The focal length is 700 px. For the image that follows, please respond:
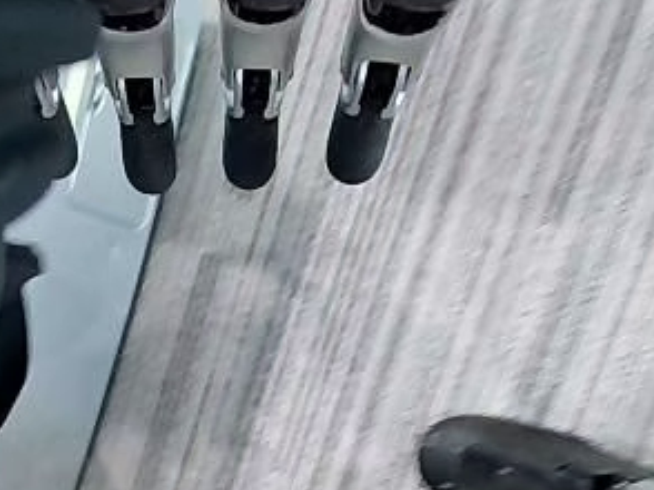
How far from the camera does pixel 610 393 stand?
1.466ft

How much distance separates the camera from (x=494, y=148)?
1.616 feet

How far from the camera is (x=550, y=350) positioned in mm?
460

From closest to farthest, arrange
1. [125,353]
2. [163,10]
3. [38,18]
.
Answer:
[38,18]
[163,10]
[125,353]

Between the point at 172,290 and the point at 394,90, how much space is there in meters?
0.414

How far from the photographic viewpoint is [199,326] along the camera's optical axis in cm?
53.3

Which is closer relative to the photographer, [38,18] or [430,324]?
[38,18]

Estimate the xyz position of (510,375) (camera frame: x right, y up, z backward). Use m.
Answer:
(0.114, -0.083, -0.464)

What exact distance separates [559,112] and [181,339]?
29.4 cm

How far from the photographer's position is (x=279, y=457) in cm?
49.3

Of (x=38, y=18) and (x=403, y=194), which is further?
(x=403, y=194)

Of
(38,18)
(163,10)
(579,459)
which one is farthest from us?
(579,459)

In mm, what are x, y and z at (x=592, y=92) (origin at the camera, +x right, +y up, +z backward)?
(154, 86, -480)

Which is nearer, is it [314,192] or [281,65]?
[281,65]

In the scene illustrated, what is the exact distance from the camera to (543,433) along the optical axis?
0.452 metres

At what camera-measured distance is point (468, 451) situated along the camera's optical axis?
1.507 ft

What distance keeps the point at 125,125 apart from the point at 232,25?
1.26 inches

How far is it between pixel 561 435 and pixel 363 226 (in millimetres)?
185

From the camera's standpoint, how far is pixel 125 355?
1.790 feet

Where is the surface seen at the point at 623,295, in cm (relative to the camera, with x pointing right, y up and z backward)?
(17.1, -3.3, -45.4)

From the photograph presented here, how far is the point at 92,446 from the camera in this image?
1.778 feet

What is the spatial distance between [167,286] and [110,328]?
0.222ft

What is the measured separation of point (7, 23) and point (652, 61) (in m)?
0.476
